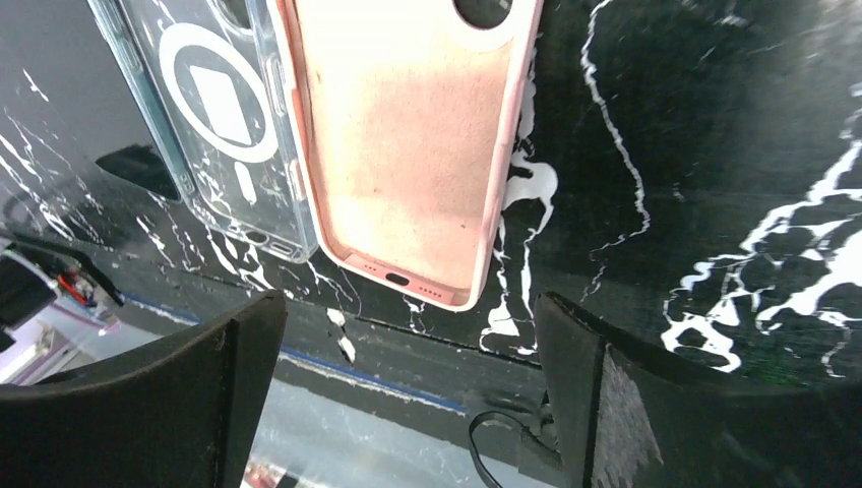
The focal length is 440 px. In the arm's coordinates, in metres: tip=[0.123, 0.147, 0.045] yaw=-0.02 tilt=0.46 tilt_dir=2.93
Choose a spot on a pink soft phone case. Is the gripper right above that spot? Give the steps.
Pink soft phone case: at (411, 76)
Where the gripper would land: (449, 238)
Offset right in the picture ≈ -0.015 m
Offset up in the picture ≈ 0.061 m
Picture right, in the arm's axes = (cos(yaw), sin(yaw)) = (cos(-0.02), sin(-0.02)) = (1.000, -0.020)
Picture up, in the arm's axes = (-sin(yaw), cos(yaw)) = (0.020, 1.000)
Move = offset right × picture right + offset up × picture up = -0.015 × (1.000, -0.020) + 0.061 × (0.020, 1.000) = (-0.014, 0.061) m
New position = tip + move = (0.123, 0.147) + (-0.014, 0.061) = (0.109, 0.208) m
Length of the move = √((-0.014)² + 0.061²) = 0.063 m
Lined up (within 0.02 m)? 0.063 ≥ 0.02, so no
